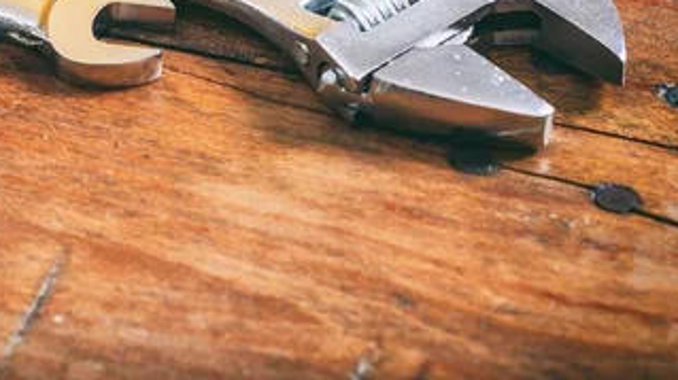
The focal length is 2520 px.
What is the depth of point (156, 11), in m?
0.526
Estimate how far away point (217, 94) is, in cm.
51.4
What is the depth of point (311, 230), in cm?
48.3
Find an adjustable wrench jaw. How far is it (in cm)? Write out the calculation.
Location: (443, 32)
Edges: (294, 54), (617, 15)
Span in pixels = √((617 − 294)² + (54 − 15)²) = 325 px
Physical span ≈ 6.6 cm
Depth = focal length × physical span / span in pixels = 2520 × 6.6 / 325 = 51.2 cm
